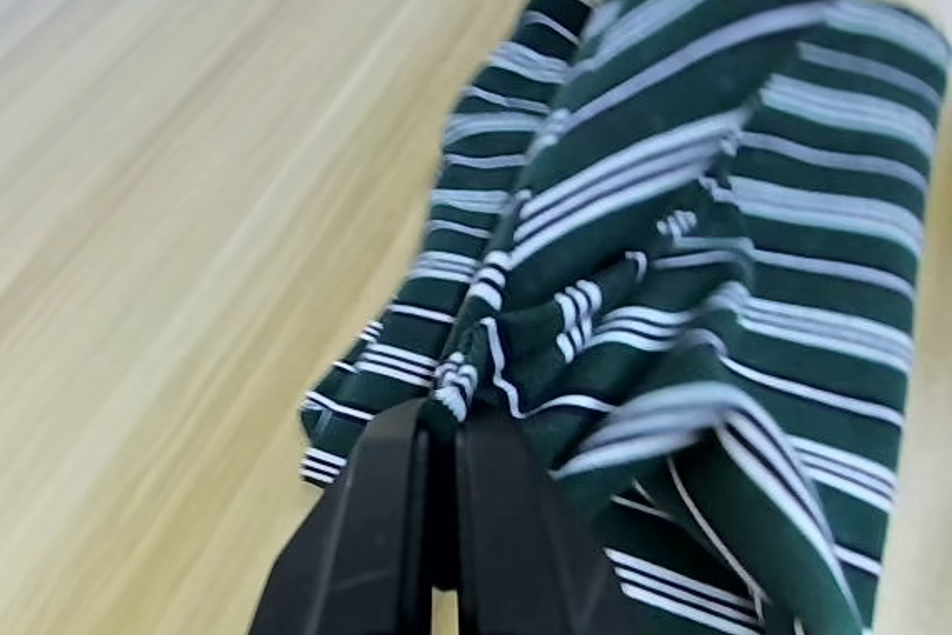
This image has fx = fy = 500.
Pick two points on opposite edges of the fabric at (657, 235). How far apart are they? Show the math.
Physical size ~ 17.2 cm
Endpoints: (446, 134), (911, 358)
Size in pixels = sqrt((911 - 446)**2 + (358 - 134)**2) = 516 px
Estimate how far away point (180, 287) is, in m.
0.249
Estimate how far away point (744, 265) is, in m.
0.142
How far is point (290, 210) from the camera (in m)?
0.255
